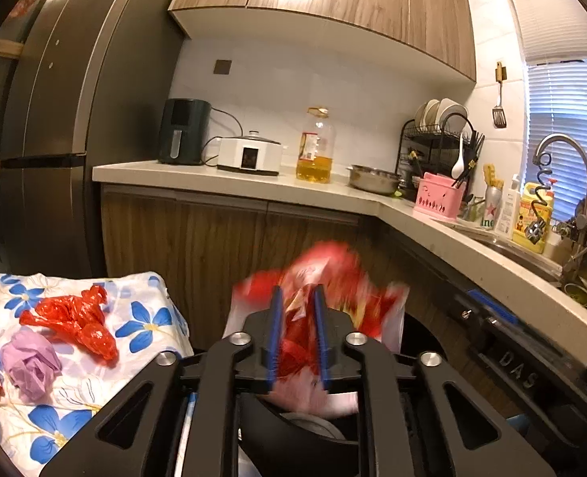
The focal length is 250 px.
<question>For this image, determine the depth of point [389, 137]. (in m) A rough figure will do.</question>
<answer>Estimated at 1.22 metres.</answer>
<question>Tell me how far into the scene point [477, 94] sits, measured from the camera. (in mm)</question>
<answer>About 811 millimetres.</answer>
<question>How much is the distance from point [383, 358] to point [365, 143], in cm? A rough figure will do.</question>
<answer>134 centimetres</answer>
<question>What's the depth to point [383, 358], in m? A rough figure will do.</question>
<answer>Depth: 0.07 metres.</answer>
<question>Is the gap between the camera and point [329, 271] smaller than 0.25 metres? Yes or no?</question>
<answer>Yes</answer>
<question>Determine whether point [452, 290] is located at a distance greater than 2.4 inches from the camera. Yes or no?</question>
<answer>Yes</answer>
